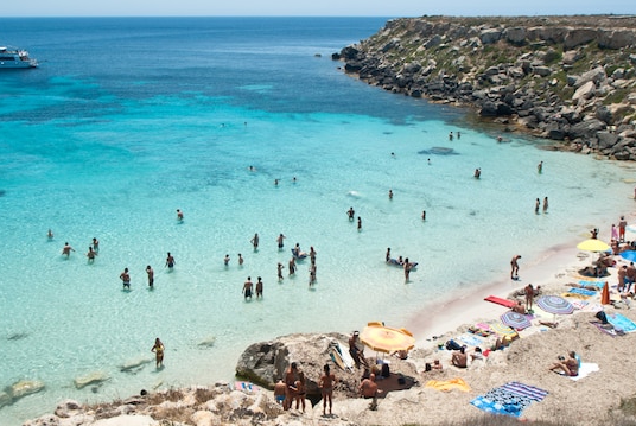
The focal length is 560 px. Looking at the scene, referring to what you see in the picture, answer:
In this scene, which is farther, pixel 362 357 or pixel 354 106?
pixel 354 106

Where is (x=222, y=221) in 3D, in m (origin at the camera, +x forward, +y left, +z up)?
(29.17, 4.98, -0.43)

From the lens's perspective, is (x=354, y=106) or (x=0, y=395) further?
(x=354, y=106)

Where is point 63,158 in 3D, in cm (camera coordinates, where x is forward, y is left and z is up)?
(3999, 1837, 394)

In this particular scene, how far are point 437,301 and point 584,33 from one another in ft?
147

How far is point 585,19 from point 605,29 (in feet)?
48.8

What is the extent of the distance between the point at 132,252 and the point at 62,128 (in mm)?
28803

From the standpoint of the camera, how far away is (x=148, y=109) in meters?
58.4

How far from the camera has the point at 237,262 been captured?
24.7 metres

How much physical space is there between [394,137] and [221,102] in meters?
24.0

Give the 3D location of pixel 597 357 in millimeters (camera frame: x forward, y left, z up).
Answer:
(16087, -7833, -4055)

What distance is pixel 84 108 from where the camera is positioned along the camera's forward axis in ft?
191

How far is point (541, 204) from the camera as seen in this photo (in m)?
31.7

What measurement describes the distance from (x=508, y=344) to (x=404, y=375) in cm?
421

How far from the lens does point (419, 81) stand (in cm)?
6745

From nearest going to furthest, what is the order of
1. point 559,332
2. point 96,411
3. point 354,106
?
1. point 96,411
2. point 559,332
3. point 354,106

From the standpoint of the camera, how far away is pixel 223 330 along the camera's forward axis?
771 inches

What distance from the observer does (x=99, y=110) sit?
57.0m

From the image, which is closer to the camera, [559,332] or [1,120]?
[559,332]

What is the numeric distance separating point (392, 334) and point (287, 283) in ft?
25.1

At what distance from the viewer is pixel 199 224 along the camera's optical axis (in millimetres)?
28663

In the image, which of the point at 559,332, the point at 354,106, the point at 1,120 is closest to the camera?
the point at 559,332

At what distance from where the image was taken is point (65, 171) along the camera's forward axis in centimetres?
3703
